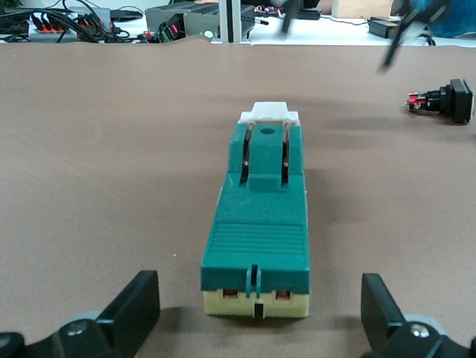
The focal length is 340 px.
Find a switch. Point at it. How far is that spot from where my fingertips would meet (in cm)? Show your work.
Where the fingertips would meet: at (260, 292), depth ≈ 16.4 cm
Switch: at (257, 221), depth ≈ 15.6 cm
Ahead = object depth − fingertip depth = 15.6 − 16.4 = -0.8 cm
Right of the fingertips ≈ -0.1 cm
Down from the fingertips ≈ -3.6 cm
Distance = √(ahead² + right² + down²) = √((-0.8)² + (-0.1)² + (-3.6)²) = 3.7 cm
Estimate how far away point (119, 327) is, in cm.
11.5
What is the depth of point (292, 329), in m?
0.142
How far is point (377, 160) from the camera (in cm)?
27.5
